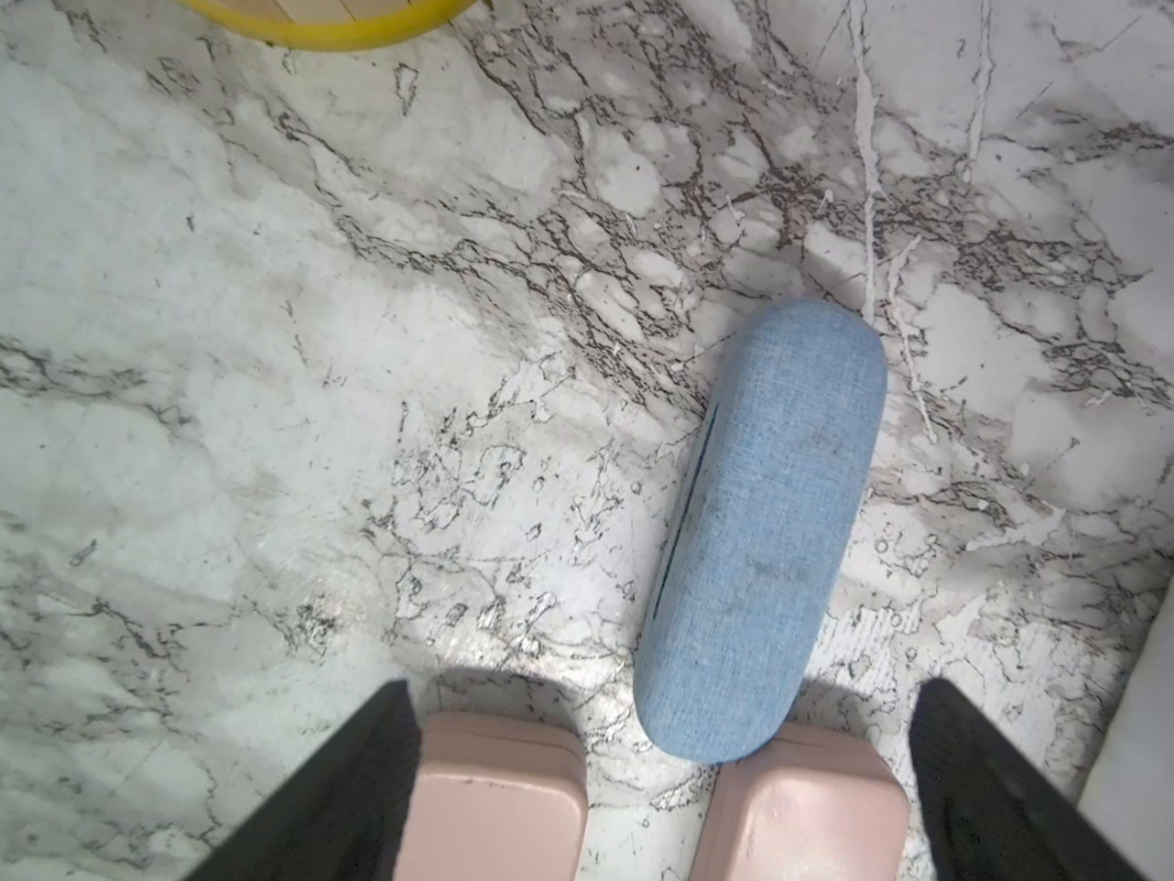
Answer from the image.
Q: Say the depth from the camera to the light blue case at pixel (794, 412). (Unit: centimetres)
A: Around 20.4 centimetres.
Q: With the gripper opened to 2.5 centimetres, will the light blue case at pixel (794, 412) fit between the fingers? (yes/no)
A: No.
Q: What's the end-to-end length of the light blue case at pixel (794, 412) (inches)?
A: Around 6.0 inches.
